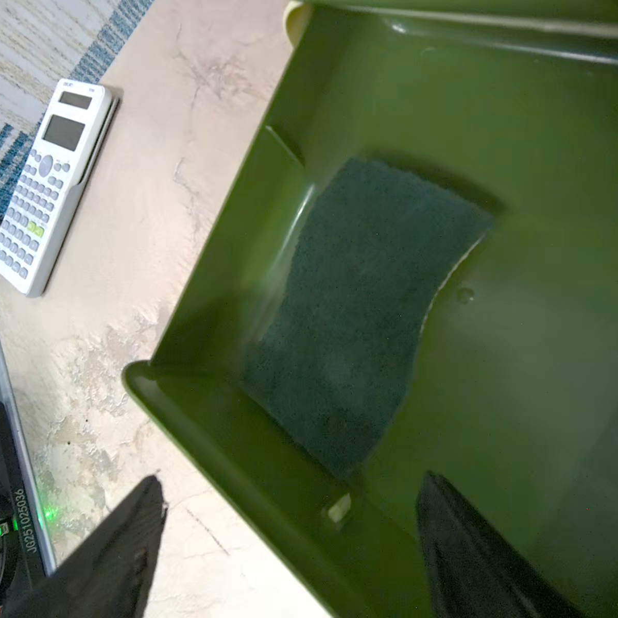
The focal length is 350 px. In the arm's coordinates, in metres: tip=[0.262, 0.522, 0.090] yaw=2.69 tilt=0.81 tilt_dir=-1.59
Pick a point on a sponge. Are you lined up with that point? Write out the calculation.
Sponge: pixel (360, 315)
Spot straight below the gripper: (350, 467)
Offset right in the picture ≈ 0.007 m
Offset up in the picture ≈ 0.060 m
Picture right, in the arm's axes = (cos(yaw), sin(yaw)) = (cos(2.69), sin(2.69)) = (-0.900, 0.436)
Picture up, in the arm's axes = (-sin(yaw), cos(yaw)) = (-0.436, -0.900)
Move = offset right · picture right + offset up · picture up = 0.007 · (-0.900, 0.436) + 0.060 · (-0.436, -0.900) = (-0.032, -0.051) m
Goal = tip + move = (0.262, 0.522) + (-0.032, -0.051) = (0.230, 0.471) m
Length of the move = √((-0.032)² + (-0.051)²) = 0.060 m
Lined up (within 0.02 m)? 0.060 ≥ 0.02, so no
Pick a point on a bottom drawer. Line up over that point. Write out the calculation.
Bottom drawer: pixel (231, 236)
Spot straight below the gripper: (350, 467)
Offset right in the picture ≈ -0.048 m
Offset up in the picture ≈ 0.097 m
Picture right, in the arm's axes = (cos(yaw), sin(yaw)) = (cos(2.69), sin(2.69)) = (-0.900, 0.436)
Picture up, in the arm's axes = (-sin(yaw), cos(yaw)) = (-0.436, -0.900)
Move = offset right · picture right + offset up · picture up = -0.048 · (-0.900, 0.436) + 0.097 · (-0.436, -0.900) = (0.001, -0.108) m
Goal = tip + move = (0.262, 0.522) + (0.001, -0.108) = (0.263, 0.414) m
Length of the move = √(0.001² + (-0.108)²) = 0.108 m
Lined up to begin with (within 0.02 m)? 0.108 ≥ 0.02, so no
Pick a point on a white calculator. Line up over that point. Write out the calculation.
White calculator: pixel (52, 187)
Spot straight below the gripper: (350, 467)
Offset right in the picture ≈ -0.244 m
Offset up in the picture ≈ 0.183 m
Picture right, in the arm's axes = (cos(yaw), sin(yaw)) = (cos(2.69), sin(2.69)) = (-0.900, 0.436)
Picture up, in the arm's axes = (-sin(yaw), cos(yaw)) = (-0.436, -0.900)
Move = offset right · picture right + offset up · picture up = -0.244 · (-0.900, 0.436) + 0.183 · (-0.436, -0.900) = (0.140, -0.271) m
Goal = tip + move = (0.262, 0.522) + (0.140, -0.271) = (0.402, 0.251) m
Length of the move = √(0.140² + (-0.271)²) = 0.305 m
Lined up to begin with (within 0.02 m)? 0.305 ≥ 0.02, so no
